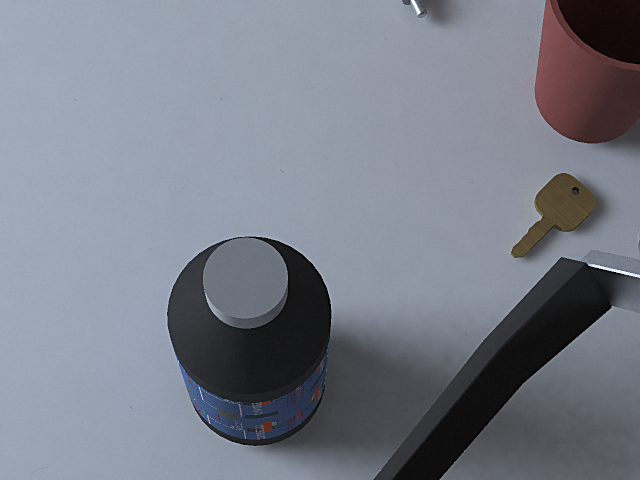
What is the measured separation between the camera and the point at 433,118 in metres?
0.655

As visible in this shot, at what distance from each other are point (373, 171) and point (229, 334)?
0.184 meters

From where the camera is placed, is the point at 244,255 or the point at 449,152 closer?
the point at 244,255

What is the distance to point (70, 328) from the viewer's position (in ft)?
2.021

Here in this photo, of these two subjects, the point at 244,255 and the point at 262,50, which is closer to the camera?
the point at 244,255

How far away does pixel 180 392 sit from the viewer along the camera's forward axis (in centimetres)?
60.7

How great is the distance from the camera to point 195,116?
2.142 feet

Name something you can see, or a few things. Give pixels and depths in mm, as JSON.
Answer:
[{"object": "bottle", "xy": [251, 338], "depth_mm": 484}]

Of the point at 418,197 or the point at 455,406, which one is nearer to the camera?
the point at 455,406

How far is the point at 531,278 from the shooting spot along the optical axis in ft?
2.061

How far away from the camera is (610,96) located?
58.6cm

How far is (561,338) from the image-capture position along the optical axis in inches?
14.03

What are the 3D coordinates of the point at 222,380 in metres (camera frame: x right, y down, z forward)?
(-0.037, 0.053, 0.499)

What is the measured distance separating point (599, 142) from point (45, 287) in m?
0.275

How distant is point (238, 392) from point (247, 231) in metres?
0.145

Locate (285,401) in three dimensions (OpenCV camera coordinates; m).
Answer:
(-0.014, 0.064, 0.528)

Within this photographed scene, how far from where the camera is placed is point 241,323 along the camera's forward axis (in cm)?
47.1

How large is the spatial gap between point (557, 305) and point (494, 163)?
11.76 inches
